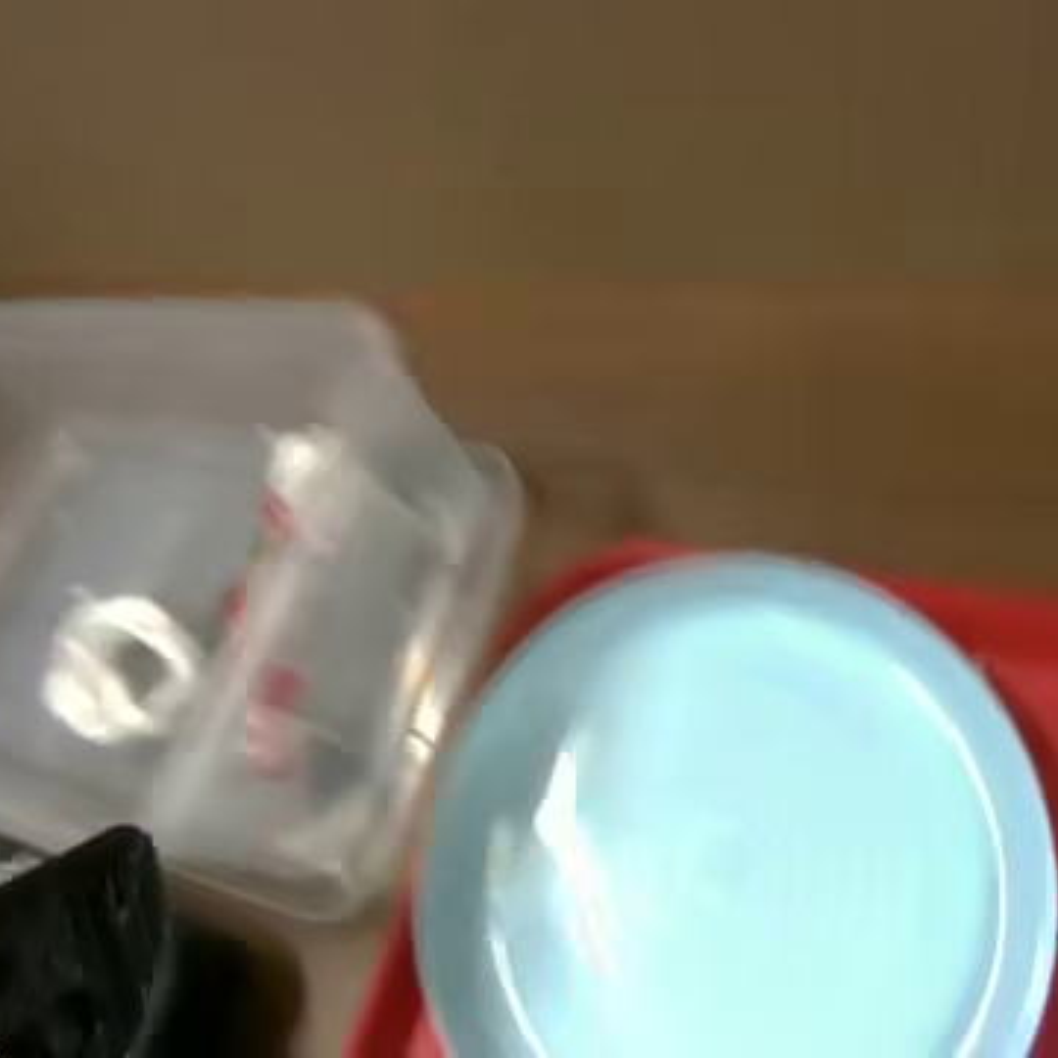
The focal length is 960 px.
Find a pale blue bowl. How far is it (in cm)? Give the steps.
Location: (745, 877)
Edges: (439, 806), (1044, 806)
Apparent size = 1044 - 439 = 605 px
Actual size ≈ 18.0 cm
Distance = focal length * actual size / apparent size = 960 * 18.0 / 605 = 28.6 cm
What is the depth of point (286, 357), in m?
0.34
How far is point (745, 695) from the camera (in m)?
0.31
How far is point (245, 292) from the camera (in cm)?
54.1
